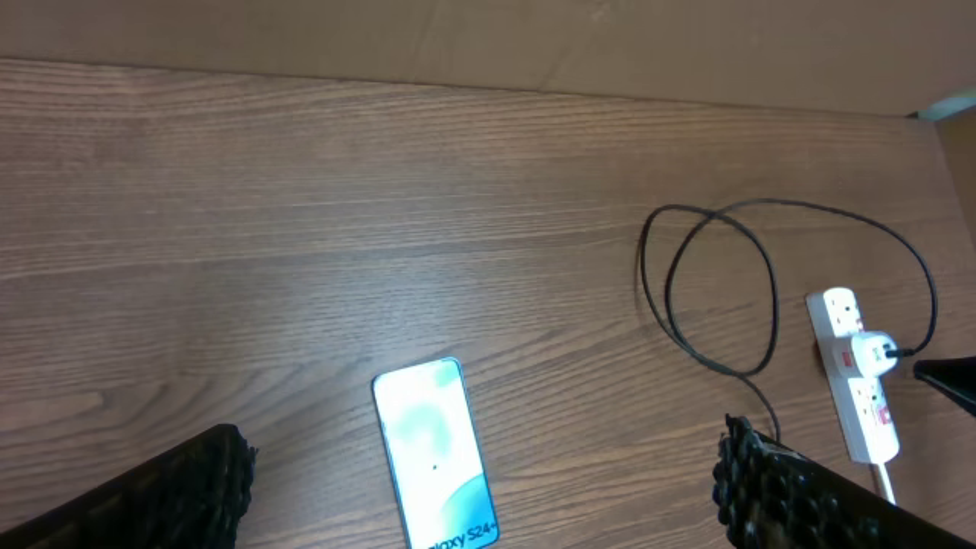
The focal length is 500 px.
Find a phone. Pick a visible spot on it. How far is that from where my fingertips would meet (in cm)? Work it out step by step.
Where the fingertips would meet: at (484, 450), depth ≈ 9.5 cm
Phone: at (449, 517), depth ≈ 40.2 cm
Forward = object depth − fingertip depth = 40.2 − 9.5 = 30.7 cm
Right of the fingertips ≈ -3.2 cm
Down from the fingertips ≈ 16.4 cm
Total distance = √(forward² + right² + down²) = √(30.7² + (-3.2)² + 16.4²) = 35.0 cm
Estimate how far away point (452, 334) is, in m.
0.445
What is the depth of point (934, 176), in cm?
78.6
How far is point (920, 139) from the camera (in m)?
0.795
